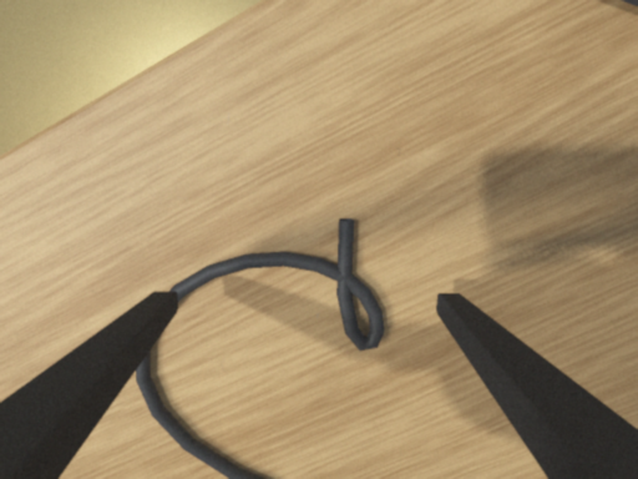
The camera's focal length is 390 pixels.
**What's the camera's distance to the point at (425, 368)?
[a] 16.1 centimetres [b] 30.5 centimetres [c] 8.5 centimetres [d] 58.0 centimetres**
a

**What's the distance to the point at (636, 167) from the camera position?
[a] 26.0 centimetres [b] 13.9 centimetres [c] 91.6 centimetres [d] 48.8 centimetres**
b

**How far away does the point at (568, 122) sit from the point where this was shot?
[a] 2.9 centimetres [b] 6.3 centimetres [c] 13.5 centimetres**
c

**What depth would a depth sensor at the camera report for the point at (612, 185)?
[a] 14.0 centimetres [b] 9.3 centimetres**
a

